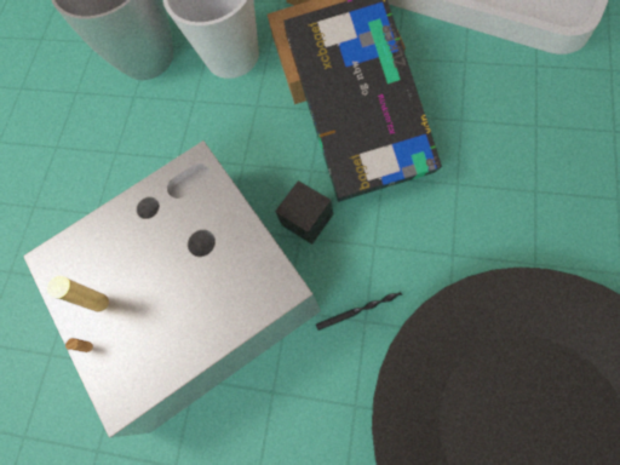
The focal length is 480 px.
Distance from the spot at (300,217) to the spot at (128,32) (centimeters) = 20.4
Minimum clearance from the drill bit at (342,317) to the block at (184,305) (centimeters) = 0.6
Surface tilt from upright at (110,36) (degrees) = 3
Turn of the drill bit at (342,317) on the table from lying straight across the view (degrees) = 21
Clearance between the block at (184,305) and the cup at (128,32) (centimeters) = 11.7
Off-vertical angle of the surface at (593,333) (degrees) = 68
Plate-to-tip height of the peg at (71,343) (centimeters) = 1.8
